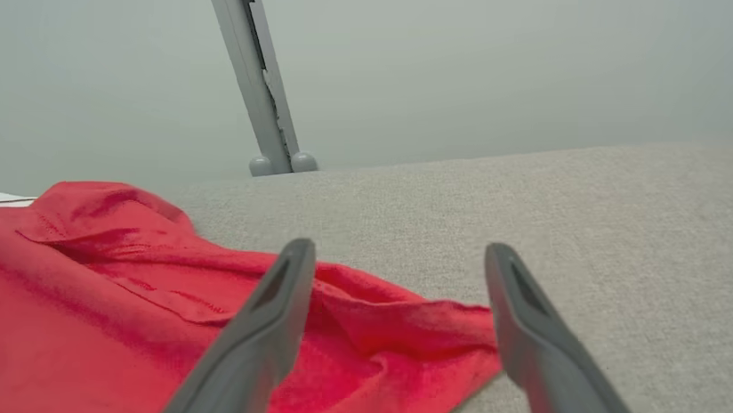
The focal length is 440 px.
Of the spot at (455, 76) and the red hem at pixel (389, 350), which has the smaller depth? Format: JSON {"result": "red hem at pixel (389, 350)"}
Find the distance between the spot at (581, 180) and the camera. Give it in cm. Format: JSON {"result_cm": 32.2}
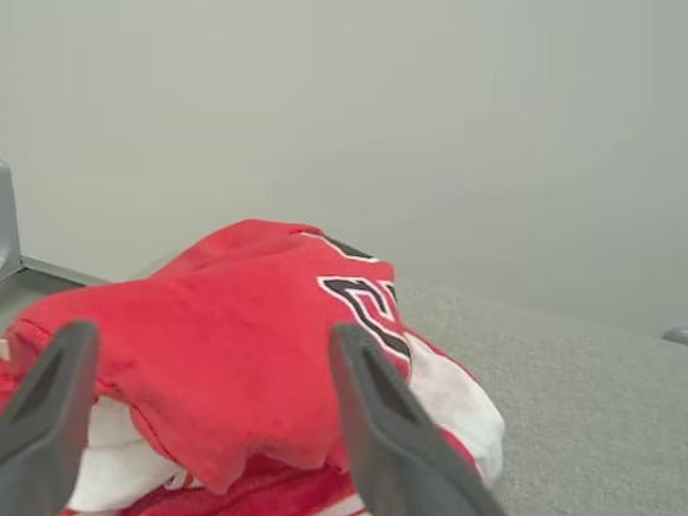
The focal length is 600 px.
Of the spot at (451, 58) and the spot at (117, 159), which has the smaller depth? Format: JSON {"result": "spot at (451, 58)"}
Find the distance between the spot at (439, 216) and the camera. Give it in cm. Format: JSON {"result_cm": 76.3}
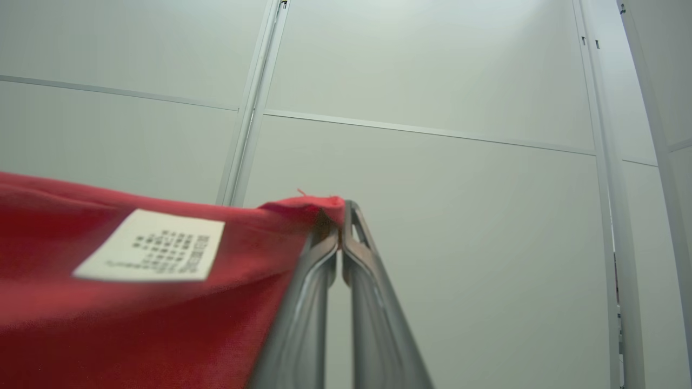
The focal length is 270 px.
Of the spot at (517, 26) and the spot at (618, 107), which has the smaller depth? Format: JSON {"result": "spot at (618, 107)"}
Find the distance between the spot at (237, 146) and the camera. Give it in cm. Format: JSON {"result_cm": 72.7}
